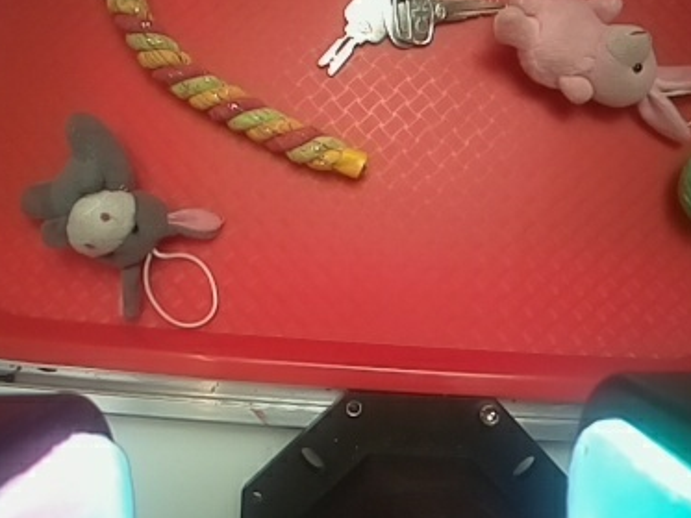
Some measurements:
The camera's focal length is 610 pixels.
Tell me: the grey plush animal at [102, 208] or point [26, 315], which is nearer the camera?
the grey plush animal at [102, 208]

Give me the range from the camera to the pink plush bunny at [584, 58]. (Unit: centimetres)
approximately 26.7 cm

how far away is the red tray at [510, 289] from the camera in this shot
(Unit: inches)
approximately 11.5 in

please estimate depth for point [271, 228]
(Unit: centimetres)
approximately 29.2 cm

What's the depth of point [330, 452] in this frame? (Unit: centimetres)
approximately 26.4 cm

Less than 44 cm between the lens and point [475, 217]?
yes

